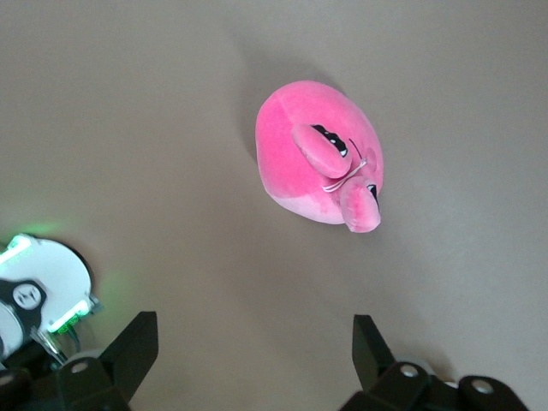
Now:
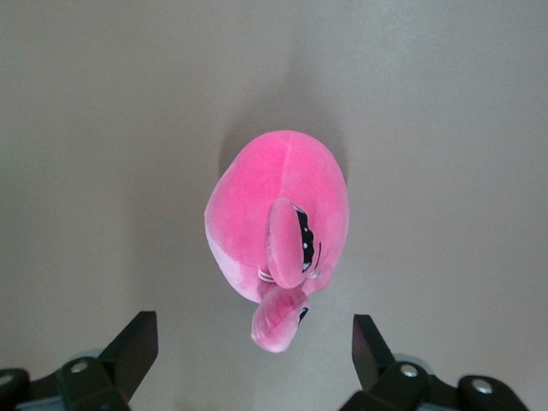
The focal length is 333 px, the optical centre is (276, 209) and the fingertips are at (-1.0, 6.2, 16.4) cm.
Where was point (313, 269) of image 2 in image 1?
[359, 158]
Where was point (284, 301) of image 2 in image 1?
[351, 188]
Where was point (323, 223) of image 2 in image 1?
[340, 124]
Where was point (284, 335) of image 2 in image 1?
[368, 207]
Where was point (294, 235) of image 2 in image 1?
[317, 137]
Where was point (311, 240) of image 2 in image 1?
[336, 137]
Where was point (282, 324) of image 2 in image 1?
[360, 202]
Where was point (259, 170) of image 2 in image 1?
[274, 128]
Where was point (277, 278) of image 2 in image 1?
[329, 171]
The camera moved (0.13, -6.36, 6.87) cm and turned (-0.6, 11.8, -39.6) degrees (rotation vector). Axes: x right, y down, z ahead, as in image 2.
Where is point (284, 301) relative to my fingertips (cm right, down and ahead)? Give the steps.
Match in image 1: (351, 188)
Lens distortion: small
Without the rotation = (351, 188) rotated by (0.6, -11.8, 39.6) degrees = (284, 214)
Shift in y = 214 − 301 = -87 px
Pixels from centre = 214 − 209 = 5 px
Depth = (focal length × move down − pixels from centre × move ahead) / shift = (333 × (-6.36) − 5 × 6.87) / (-87) = (-2117.88 − 34.35) / (-87) = -2152.23 / (-87) = 24.7 cm
Right of the camera = (x − centre x) × depth / focal length = (284 − 276) × 24.7 / 333 = 0.6 cm
Down from the camera = (y − centre y) × depth / focal length = (301 − 209) × 24.7 / 333 = 6.8 cm
Offset = (right, down, depth) − fingertips = (0.6, 6.8, 24.7) − (-1.0, 6.2, 16.4) = (1.6, 0.6, 8.3) cm
Between the fingers? no
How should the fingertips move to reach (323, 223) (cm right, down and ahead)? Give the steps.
Match in image 1: (340, 124)
Lens distortion: small
Without the rotation = (340, 124) rotated by (0.6, -11.8, 39.6) degrees = (315, 160)
Shift in y = 160 − 223 = -63 px
Pixels from centre = 160 − 209 = -49 px
Depth = (focal length × move down − pixels from centre × move ahead) / shift = (333 × (-6.36) − (-49) × 6.87) / (-63) = (-2117.88 − (-336.63)) / (-63) = -1781.25 / (-63) = 28.3 cm
Right of the camera = (x − centre x) × depth / focal length = (323 − 276) × 28.3 / 333 = 4.0 cm
Down from the camera = (y − centre y) × depth / focal length = (223 − 209) × 28.3 / 333 = 1.2 cm
Offset = (right, down, depth) − fingertips = (4.0, 1.2, 28.3) − (-1.0, 6.2, 16.4) = (5.0, -5.0, 11.9) cm
Between the fingers? no
